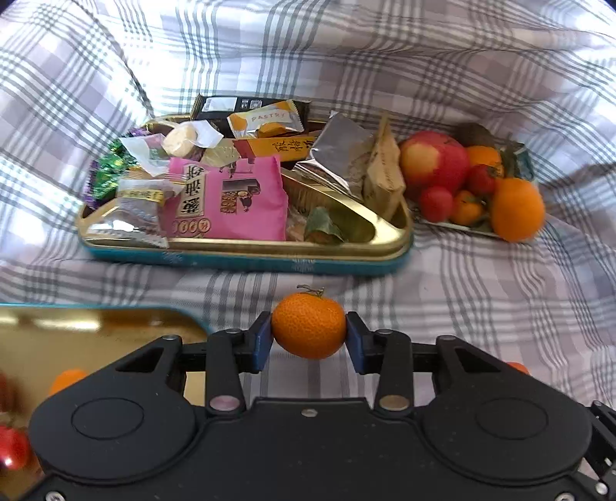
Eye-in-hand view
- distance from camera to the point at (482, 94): 11in
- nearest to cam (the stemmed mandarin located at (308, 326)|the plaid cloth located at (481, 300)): The stemmed mandarin
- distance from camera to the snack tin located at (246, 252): 8in
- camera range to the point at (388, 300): 8in
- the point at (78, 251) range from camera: 8in
